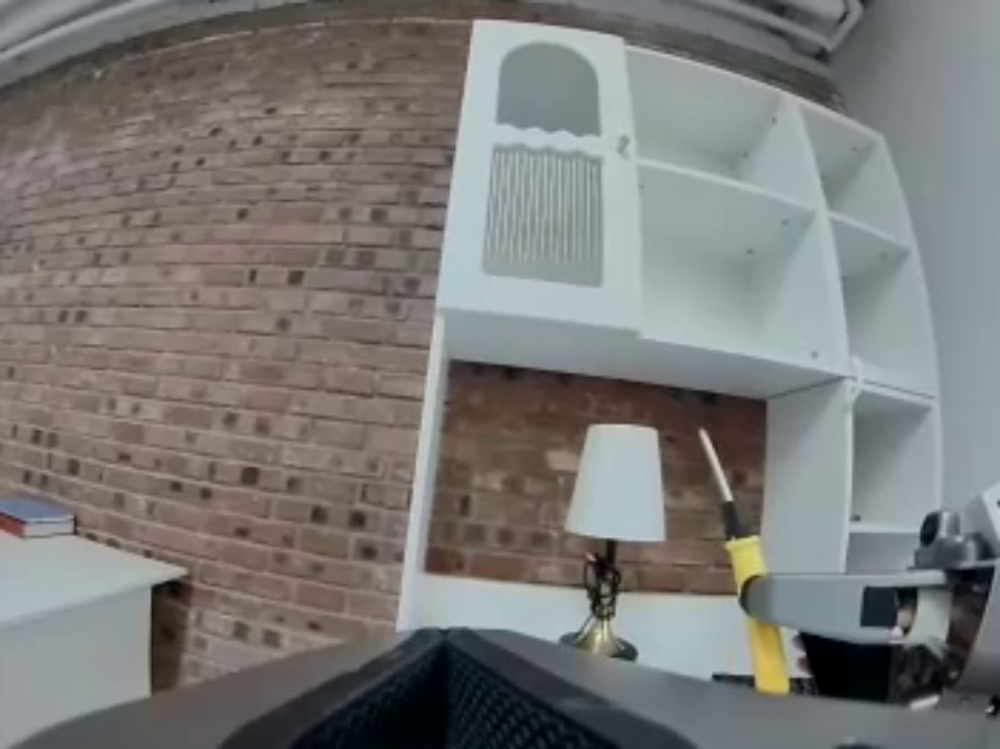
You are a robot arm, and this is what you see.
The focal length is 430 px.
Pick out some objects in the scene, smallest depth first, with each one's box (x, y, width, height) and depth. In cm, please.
white shelf cabinet: [433, 23, 507, 549], 60.1 cm
white table lamp: [561, 424, 106, 237], 60.4 cm

